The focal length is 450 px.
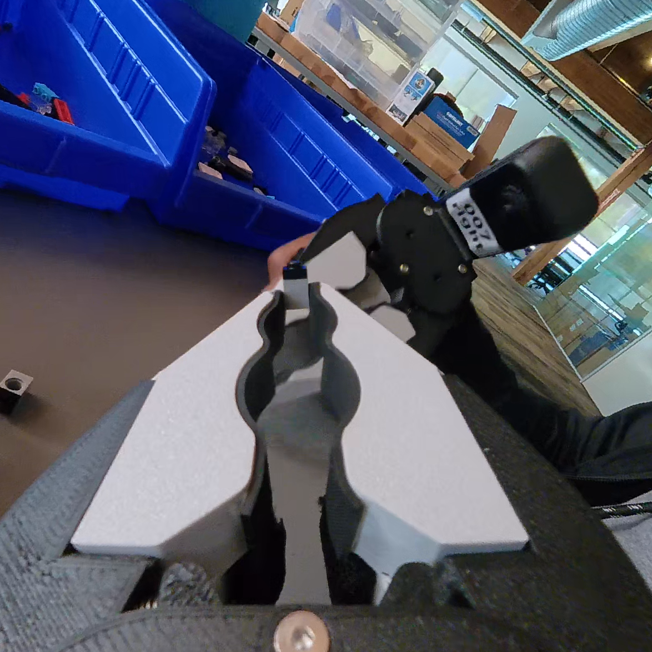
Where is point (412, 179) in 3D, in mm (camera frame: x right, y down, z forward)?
(122, -208, 658)

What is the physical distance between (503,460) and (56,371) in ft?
0.57

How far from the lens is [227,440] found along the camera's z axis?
79mm

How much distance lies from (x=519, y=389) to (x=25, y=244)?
0.35 meters

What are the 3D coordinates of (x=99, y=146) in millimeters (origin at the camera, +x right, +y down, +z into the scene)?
(-121, -94, 233)

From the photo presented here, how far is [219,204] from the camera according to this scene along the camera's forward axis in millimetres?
315

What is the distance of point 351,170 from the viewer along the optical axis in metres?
0.45

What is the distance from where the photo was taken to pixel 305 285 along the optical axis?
0.14 m

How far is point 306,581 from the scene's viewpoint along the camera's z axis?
183 mm

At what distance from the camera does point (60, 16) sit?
34.9 centimetres

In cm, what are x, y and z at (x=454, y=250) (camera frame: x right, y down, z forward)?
(7.5, -4.4, 27.2)

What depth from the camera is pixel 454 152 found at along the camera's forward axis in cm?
153.2

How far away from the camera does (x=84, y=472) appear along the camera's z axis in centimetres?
7.2

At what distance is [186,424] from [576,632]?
2.57 inches

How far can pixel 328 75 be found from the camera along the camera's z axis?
1463 millimetres
